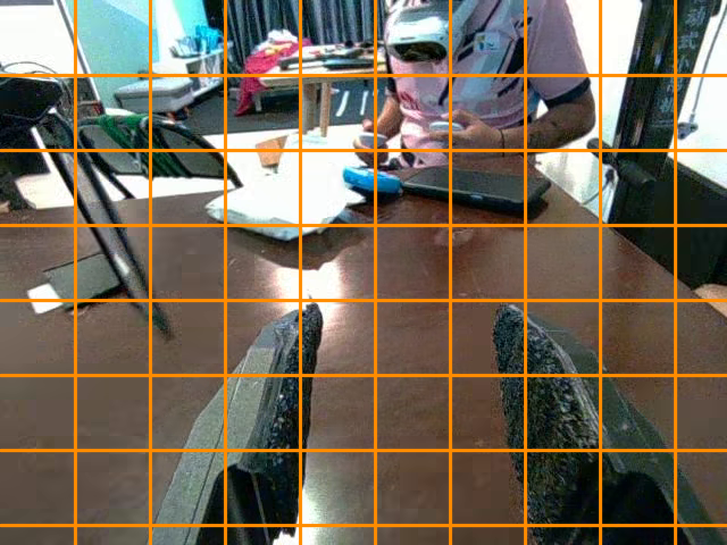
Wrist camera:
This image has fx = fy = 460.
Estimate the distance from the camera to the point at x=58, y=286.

It's roughly 0.434 meters from the lens.

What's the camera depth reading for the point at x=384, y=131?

The point at x=384, y=131 sits about 1.052 meters away.

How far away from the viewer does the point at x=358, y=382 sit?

It's roughly 0.296 meters from the lens.

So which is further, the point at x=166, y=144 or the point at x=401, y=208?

Probably the point at x=166, y=144.

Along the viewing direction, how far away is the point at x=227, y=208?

Its depth is about 0.506 meters.

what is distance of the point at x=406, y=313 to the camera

The point at x=406, y=313 sits about 0.356 meters away.

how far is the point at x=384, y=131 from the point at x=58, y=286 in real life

roughly 0.775 meters

